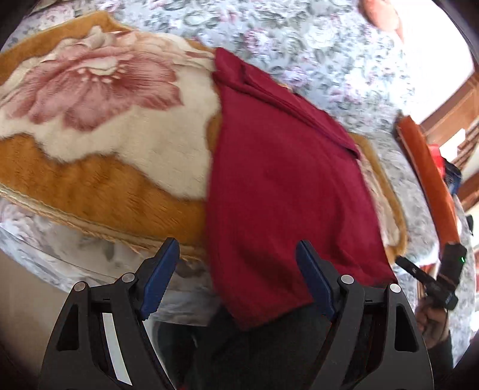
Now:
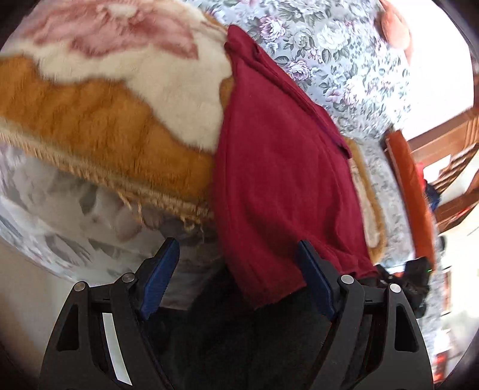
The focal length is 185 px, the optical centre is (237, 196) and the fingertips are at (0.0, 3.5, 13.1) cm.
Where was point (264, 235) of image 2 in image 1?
[254, 266]
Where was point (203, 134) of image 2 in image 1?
[194, 184]
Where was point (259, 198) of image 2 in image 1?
[249, 233]
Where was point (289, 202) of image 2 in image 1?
[285, 229]
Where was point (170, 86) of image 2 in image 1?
[157, 145]
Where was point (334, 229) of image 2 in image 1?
[337, 244]
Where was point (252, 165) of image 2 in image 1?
[244, 202]
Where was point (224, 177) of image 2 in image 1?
[214, 221]
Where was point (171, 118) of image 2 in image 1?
[163, 177]
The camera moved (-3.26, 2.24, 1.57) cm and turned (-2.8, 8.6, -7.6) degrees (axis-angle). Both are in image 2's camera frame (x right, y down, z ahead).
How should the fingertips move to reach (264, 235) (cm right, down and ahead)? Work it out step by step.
Match in image 1: (254, 266)
Lens distortion: small
With the camera's turn undone = (254, 266) rotated by (2.8, -8.6, 7.6) degrees = (218, 256)
Shift in x = 218 - 264 = -46 px
Pixels from centre = 218 - 237 = -19 px
Depth = (focal length × move right - pixels from centre × move ahead) / shift = (185 × (-3.26) - (-19) × 1.57) / (-46) = (-603.1 - (-29.83)) / (-46) = -573.27 / (-46) = 12.5 cm
Right of the camera = (x - centre x) × depth / focal length = (264 - 237) × 12.5 / 185 = 1.8 cm
Down from the camera = (y - centre y) × depth / focal length = (235 - 196) × 12.5 / 185 = 2.6 cm
From the fingertips = (right, down, depth) - fingertips = (1.8, 2.6, 12.5) - (0.0, 3.5, 13.1) = (1.8, -0.9, -0.6) cm
If I closed now, would that point be between the fingertips? yes
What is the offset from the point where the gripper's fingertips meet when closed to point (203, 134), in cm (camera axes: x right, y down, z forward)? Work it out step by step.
Match in image 1: (194, 184)
Lens distortion: small
With the camera's turn undone = (194, 184) rotated by (2.8, -8.6, 7.6) degrees = (166, 166)
Shift in x = 166 - 203 = -37 px
Pixels from centre = 166 - 237 = -71 px
Depth = (focal length × move right - pixels from centre × move ahead) / shift = (185 × (-3.26) - (-71) × 1.57) / (-37) = (-603.1 - (-111.47)) / (-37) = -491.63 / (-37) = 13.3 cm
Right of the camera ≈ -2.6 cm
Down from the camera ≈ -4.6 cm
From the fingertips = (right, down, depth) - fingertips = (-2.6, -4.6, 13.3) - (0.0, 3.5, 13.1) = (-2.6, -8.1, 0.2) cm
If I closed now, would that point be between the fingertips? no
